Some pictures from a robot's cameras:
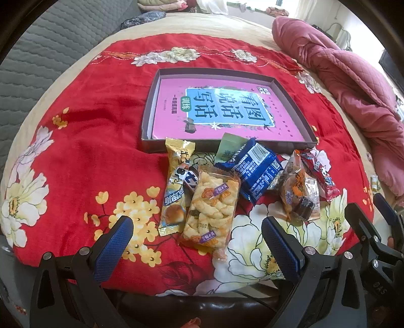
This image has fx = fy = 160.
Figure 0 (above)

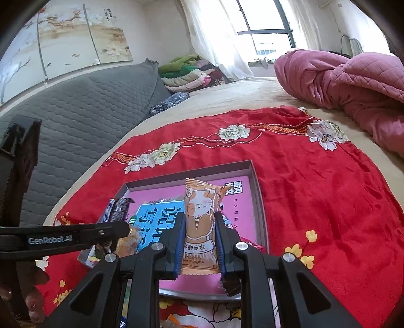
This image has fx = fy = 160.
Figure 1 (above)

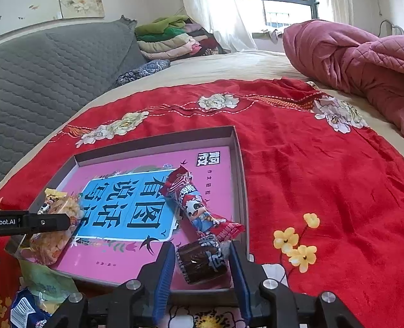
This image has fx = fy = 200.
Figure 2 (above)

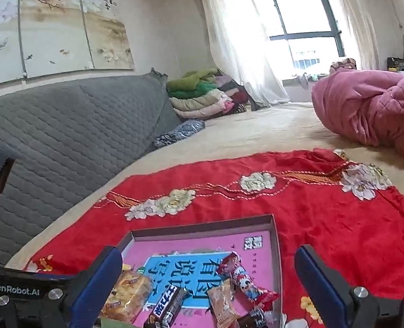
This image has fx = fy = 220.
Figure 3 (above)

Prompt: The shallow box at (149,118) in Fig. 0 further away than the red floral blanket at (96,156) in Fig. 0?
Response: yes

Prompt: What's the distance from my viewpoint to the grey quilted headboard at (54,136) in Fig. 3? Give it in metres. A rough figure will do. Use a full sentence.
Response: The picture puts the grey quilted headboard at (54,136) in Fig. 3 at a depth of 0.78 meters.

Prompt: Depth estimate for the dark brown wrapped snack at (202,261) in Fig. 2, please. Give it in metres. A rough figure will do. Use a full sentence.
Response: Seen from the camera, the dark brown wrapped snack at (202,261) in Fig. 2 lies at a depth of 0.11 meters.

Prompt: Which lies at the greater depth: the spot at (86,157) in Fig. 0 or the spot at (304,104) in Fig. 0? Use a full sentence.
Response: As for the spot at (86,157) in Fig. 0 and the spot at (304,104) in Fig. 0, the farther away is the spot at (304,104) in Fig. 0.

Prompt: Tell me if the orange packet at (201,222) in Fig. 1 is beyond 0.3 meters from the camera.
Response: no

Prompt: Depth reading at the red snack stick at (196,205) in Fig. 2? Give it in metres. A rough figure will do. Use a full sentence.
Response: The estimated depth of the red snack stick at (196,205) in Fig. 2 from the camera is 0.16 meters.

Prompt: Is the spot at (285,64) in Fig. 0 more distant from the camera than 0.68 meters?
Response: no

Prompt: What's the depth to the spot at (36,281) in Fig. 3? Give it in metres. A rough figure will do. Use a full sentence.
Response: The spot at (36,281) in Fig. 3 is at a depth of 0.09 meters.

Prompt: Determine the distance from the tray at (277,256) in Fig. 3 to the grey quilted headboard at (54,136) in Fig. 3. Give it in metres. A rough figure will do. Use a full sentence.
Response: The grey quilted headboard at (54,136) in Fig. 3 lies at a distance from the tray at (277,256) in Fig. 3 of about 0.95 meters.

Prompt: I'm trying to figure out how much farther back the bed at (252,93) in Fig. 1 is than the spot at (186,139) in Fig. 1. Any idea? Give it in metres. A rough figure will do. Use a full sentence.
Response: Relative to the spot at (186,139) in Fig. 1, the bed at (252,93) in Fig. 1 is further back by 0.31 meters.

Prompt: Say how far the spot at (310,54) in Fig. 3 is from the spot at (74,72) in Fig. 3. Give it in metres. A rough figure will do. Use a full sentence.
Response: The straight-line distance between the spot at (310,54) in Fig. 3 and the spot at (74,72) in Fig. 3 is 3.28 meters.

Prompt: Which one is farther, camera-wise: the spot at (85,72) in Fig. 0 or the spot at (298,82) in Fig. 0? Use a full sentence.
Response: Comparing how far the spot at (85,72) in Fig. 0 and the spot at (298,82) in Fig. 0 are from the camera, the farther is the spot at (298,82) in Fig. 0.

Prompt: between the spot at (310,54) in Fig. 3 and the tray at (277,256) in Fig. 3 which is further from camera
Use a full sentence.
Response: Comparing the spot at (310,54) in Fig. 3 with the tray at (277,256) in Fig. 3, the object at greater depth is the spot at (310,54) in Fig. 3.

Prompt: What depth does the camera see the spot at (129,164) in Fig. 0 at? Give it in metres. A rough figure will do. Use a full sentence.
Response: The spot at (129,164) in Fig. 0 sits 0.20 meters from the camera.

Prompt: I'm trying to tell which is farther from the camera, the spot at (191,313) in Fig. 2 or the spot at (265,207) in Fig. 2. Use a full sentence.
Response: Of the spot at (191,313) in Fig. 2 and the spot at (265,207) in Fig. 2, the more distant from the viewpoint is the spot at (265,207) in Fig. 2.

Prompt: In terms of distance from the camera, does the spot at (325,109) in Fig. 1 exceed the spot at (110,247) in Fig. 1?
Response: yes

